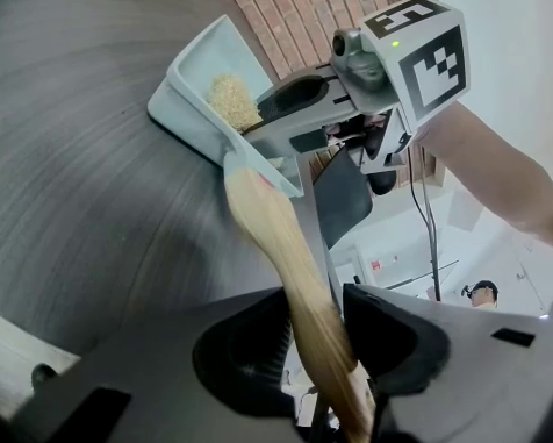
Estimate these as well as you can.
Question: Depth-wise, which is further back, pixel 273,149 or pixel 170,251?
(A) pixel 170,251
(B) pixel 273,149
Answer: B

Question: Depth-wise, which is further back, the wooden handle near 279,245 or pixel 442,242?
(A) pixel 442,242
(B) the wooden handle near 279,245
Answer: A

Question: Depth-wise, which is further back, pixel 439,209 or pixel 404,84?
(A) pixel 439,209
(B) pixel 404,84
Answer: A

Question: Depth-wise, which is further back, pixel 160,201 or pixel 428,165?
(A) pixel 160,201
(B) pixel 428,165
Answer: B

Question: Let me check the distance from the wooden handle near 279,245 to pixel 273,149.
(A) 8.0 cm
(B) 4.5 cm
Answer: A

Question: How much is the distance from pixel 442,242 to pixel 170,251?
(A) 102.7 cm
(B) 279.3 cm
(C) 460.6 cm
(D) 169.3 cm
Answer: D

